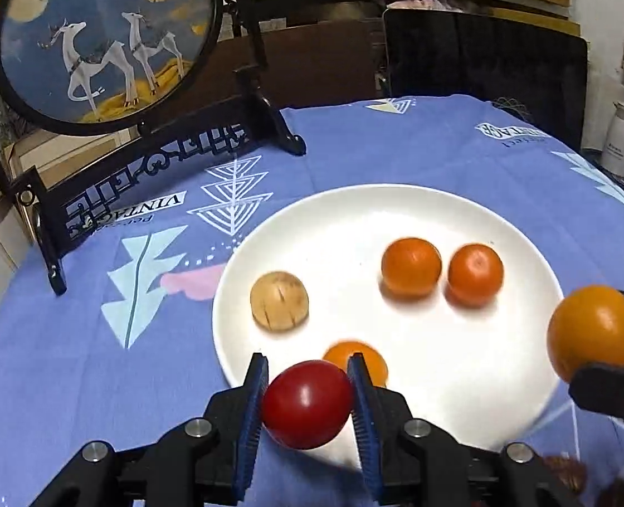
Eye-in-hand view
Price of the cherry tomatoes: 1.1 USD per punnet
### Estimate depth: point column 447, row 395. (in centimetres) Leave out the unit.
18.8

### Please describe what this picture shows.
A black gripper holds a shiny red round item above a white plate bearing several small round items, on a table covered with a patterned blue cloth beside a decorative disc on a black stand.

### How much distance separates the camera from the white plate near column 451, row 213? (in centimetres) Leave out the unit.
29.6

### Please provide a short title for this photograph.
Gripper Holding a Red Fruit

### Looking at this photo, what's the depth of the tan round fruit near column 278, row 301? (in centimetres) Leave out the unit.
22.4

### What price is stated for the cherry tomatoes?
1.1 USD per punnet

